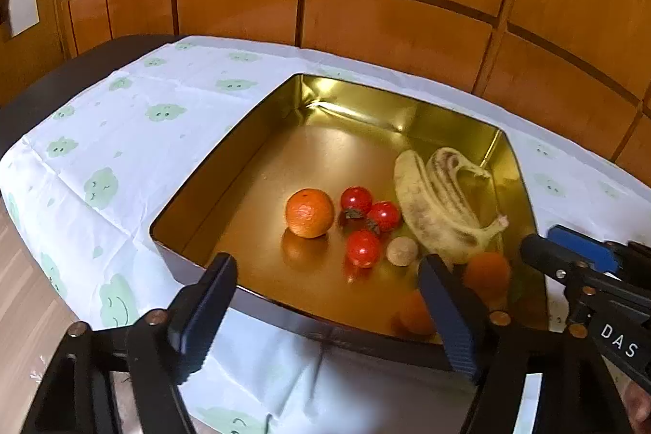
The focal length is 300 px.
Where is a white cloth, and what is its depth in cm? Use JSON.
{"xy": [84, 187], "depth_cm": 25.0}
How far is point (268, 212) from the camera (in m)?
0.26
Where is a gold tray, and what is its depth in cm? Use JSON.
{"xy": [330, 135], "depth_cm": 35.2}
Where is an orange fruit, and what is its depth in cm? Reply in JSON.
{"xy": [309, 213], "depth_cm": 22.2}
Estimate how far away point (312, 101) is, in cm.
38.3
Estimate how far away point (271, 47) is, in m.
0.57
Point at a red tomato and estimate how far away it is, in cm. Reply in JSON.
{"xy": [362, 248], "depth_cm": 21.5}
